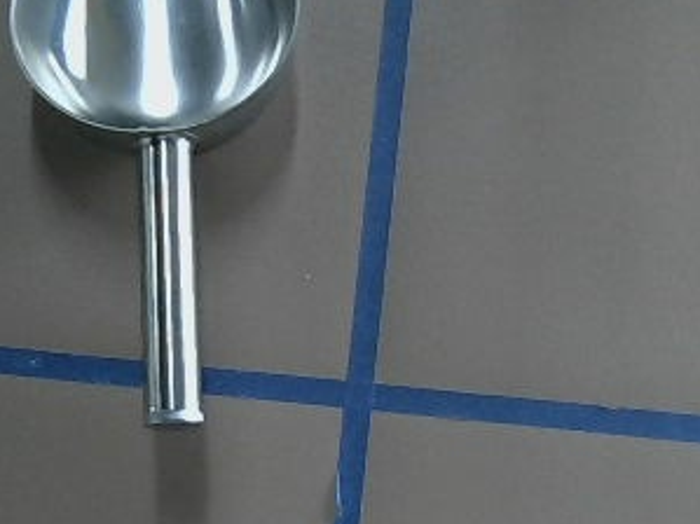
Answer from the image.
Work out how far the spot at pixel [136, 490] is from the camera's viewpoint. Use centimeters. 37.8
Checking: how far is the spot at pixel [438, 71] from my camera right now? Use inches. 16.1
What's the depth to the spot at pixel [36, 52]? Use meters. 0.365
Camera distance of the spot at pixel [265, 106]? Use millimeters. 404
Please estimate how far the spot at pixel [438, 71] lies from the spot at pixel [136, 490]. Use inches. 7.4
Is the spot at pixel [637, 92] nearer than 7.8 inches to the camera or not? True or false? false
